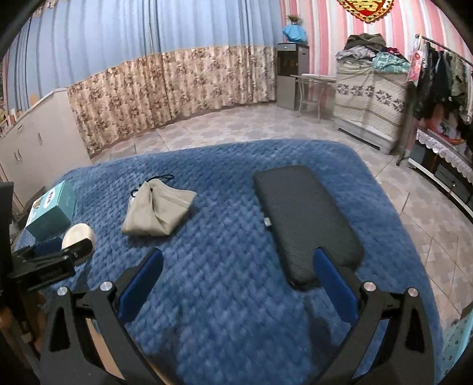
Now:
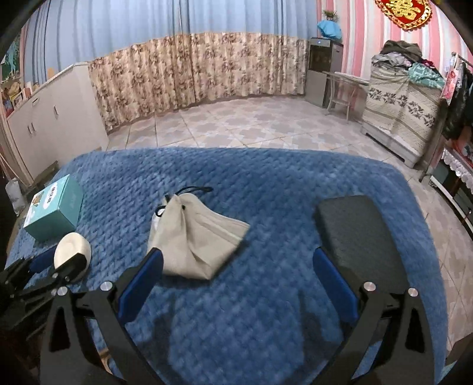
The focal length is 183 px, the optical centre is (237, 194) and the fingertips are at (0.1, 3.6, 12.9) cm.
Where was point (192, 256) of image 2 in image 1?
[156, 218]
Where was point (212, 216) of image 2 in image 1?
[170, 190]
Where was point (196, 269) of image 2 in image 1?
[158, 226]
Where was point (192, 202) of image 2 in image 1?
[157, 184]
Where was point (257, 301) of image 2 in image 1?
[205, 249]
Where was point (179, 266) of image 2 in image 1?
[146, 224]
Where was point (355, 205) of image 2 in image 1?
[291, 173]
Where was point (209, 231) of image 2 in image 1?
[168, 201]
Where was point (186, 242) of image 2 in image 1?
[152, 210]
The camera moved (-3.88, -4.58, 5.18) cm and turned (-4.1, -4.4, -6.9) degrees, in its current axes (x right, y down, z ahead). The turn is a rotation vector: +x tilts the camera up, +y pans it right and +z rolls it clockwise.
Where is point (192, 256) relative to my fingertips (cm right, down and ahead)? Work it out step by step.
Match in image 1: (156, 218)
Lens distortion: small
Corrected for the turn = (156, 218) rotated by (4.1, 4.4, 6.9) degrees = (171, 196)
Parallax in y = 196 − 256 = -60 px
Pixels from centre = 196 − 194 = 2 px
Depth = (focal length × move down − pixels from centre × move ahead) ÷ parallax = (183 × (-4.58) − 2 × 5.18) ÷ (-60) = (-838.14 − 10.36) ÷ (-60) = -848.5 ÷ (-60) = 14.1 cm
Right of the camera ≈ -3.6 cm
Down from the camera ≈ 5.1 cm
From the fingertips = (right, down, depth) − fingertips = (-3.6, 5.1, 14.1) − (0.1, 3.6, 12.9) = (-3.7, 1.5, 1.2) cm
Is that point where the fingertips would close? maybe
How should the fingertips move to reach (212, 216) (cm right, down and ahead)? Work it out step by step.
Match in image 1: (170, 190)
Lens distortion: small
Corrected for the turn = (170, 190) rotated by (4.1, 4.4, 6.9) degrees = (187, 170)
Parallax in y = 170 − 216 = -46 px
Pixels from centre = 170 − 194 = -24 px
Depth = (focal length × move down − pixels from centre × move ahead) ÷ parallax = (183 × (-4.58) − (-24) × 5.18) ÷ (-46) = (-838.14 − (-124.32)) ÷ (-46) = -713.82 ÷ (-46) = 15.5 cm
Right of the camera = (x − centre x) × depth ÷ focal length = (212 − 237) × 15.5 ÷ 183 = -2.1 cm
Down from the camera = (y − centre y) × depth ÷ focal length = (216 − 194) × 15.5 ÷ 183 = 1.9 cm
From the fingertips = (right, down, depth) − fingertips = (-2.1, 1.9, 15.5) − (0.1, 3.6, 12.9) = (-2.2, -1.7, 2.6) cm
Is that point where the fingertips would close? no
